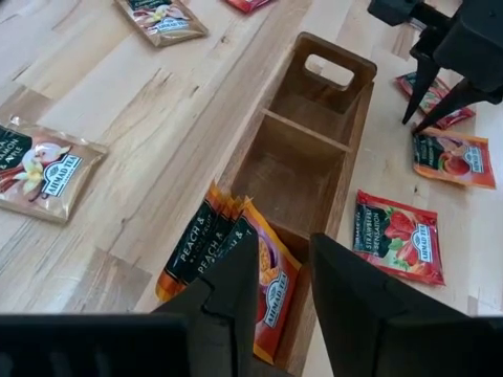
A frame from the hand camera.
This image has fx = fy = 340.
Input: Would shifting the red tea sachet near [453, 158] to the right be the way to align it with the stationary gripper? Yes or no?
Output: No.
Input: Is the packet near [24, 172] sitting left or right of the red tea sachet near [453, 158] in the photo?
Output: Left.
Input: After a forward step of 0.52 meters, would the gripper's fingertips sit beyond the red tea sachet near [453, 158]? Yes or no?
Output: Yes.
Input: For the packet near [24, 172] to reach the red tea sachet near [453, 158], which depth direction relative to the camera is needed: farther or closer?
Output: Farther.
